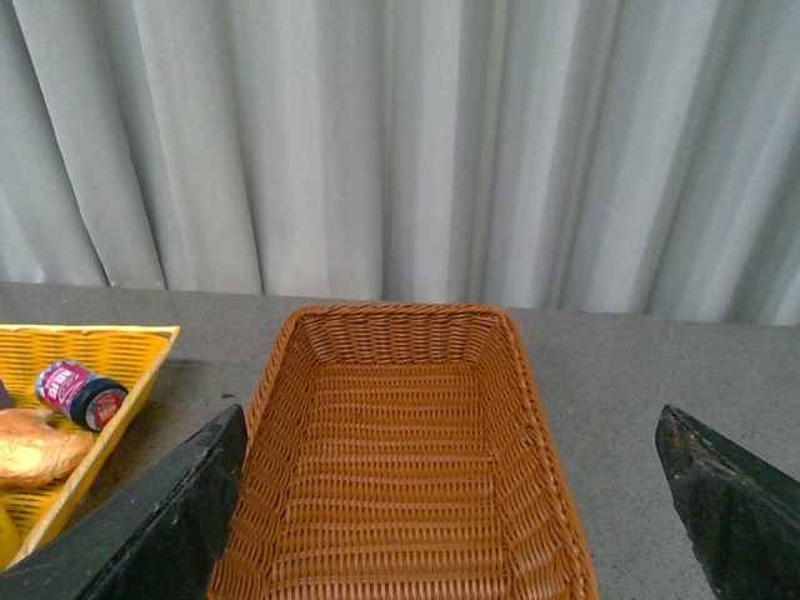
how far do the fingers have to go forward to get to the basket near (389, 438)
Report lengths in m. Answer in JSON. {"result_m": 0.26}
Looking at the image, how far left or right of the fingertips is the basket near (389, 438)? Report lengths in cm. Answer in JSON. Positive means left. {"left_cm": 2}
